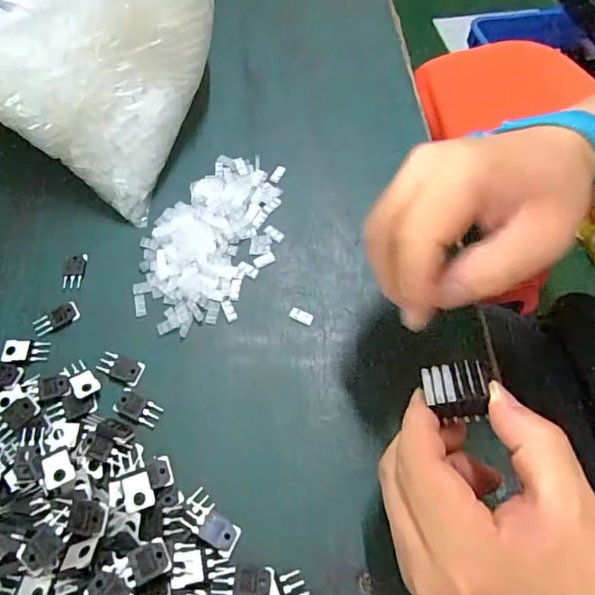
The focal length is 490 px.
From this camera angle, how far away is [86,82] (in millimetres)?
335

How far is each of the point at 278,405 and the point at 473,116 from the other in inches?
34.53

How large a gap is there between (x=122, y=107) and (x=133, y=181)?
0.057 meters

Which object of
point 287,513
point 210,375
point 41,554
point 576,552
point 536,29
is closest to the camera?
point 576,552

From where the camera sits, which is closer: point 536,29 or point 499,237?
point 499,237

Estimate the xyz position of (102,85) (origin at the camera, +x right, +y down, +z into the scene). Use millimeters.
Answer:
(-149, -161, 339)

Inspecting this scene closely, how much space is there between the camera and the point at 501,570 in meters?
0.211

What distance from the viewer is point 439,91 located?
3.112 feet

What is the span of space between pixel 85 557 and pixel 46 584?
24 mm

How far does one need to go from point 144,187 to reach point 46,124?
0.090 metres

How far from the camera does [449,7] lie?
85.73 inches

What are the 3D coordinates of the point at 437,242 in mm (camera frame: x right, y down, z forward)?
(62, -27, 232)

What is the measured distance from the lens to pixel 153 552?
25.7 centimetres

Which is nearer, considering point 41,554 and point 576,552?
point 576,552

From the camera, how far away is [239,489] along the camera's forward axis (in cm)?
29.0

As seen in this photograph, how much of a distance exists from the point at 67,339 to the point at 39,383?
1.34 inches

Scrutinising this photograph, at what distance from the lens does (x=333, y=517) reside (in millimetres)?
290

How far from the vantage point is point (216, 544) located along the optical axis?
0.886 ft

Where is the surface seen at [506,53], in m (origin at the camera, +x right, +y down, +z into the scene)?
(0.377, -0.452, 0.920)

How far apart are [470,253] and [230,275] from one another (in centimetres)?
16.8

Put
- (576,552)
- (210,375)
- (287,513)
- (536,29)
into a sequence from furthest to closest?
(536,29) → (210,375) → (287,513) → (576,552)

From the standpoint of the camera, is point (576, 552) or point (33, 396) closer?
point (576, 552)

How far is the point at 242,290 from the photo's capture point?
1.149 feet
